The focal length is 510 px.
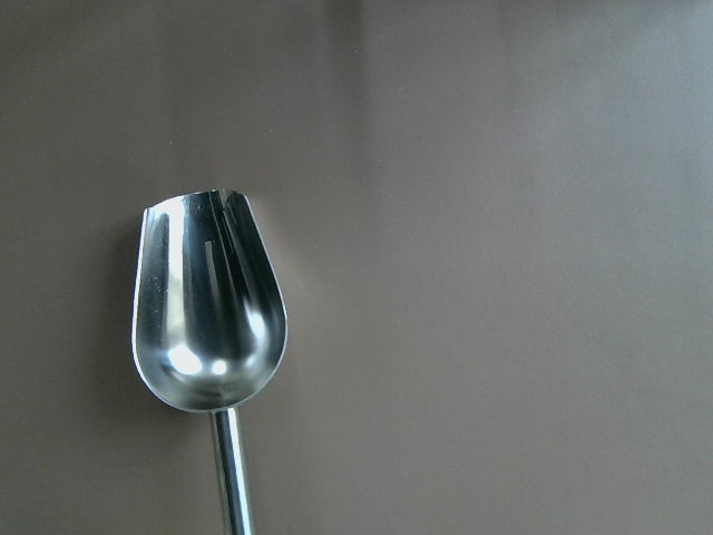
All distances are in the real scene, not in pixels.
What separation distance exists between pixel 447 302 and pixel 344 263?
0.251 feet

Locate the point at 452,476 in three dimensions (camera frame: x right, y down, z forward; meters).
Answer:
(0.066, 0.146, 0.357)

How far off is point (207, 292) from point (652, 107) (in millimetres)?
333

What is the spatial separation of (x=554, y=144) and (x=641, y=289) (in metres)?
0.118

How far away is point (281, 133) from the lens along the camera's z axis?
361 millimetres

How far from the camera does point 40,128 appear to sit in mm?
361

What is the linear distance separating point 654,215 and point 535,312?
0.108m

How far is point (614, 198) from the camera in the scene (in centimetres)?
36.1

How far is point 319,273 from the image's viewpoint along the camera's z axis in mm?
360

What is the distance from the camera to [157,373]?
0.327 meters

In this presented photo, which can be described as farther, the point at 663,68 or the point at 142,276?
the point at 663,68

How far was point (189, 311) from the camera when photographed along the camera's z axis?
0.336 metres

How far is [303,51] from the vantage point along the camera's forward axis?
14.25 inches

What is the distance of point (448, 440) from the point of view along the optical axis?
1.173 ft

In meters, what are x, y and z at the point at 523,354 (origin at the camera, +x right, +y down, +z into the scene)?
(0.115, 0.062, 0.359)

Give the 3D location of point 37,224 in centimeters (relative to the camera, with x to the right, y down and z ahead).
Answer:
(-22.4, -2.9, 36.0)

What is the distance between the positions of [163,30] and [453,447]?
0.356 metres

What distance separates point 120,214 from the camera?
1.181 feet

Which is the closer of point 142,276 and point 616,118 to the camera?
point 142,276

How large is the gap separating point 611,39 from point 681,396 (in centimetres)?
25.5
